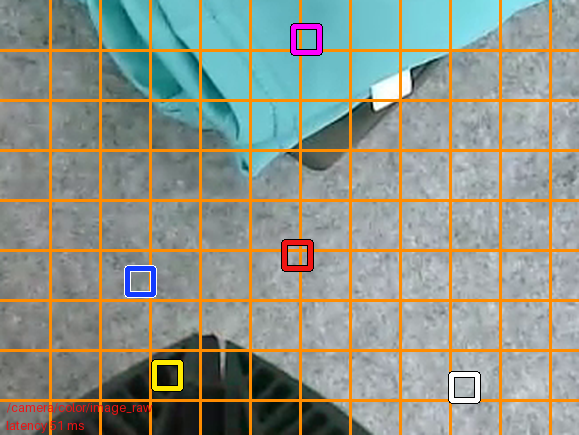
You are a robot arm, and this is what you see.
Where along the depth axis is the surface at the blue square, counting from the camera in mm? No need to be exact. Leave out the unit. 257
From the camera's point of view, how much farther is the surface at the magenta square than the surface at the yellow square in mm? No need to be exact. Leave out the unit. 95
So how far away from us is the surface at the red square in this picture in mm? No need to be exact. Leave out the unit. 270
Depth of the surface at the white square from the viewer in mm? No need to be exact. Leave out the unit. 287
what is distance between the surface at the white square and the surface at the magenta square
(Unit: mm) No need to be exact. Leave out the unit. 141
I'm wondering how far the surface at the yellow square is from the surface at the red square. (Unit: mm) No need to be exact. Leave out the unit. 146
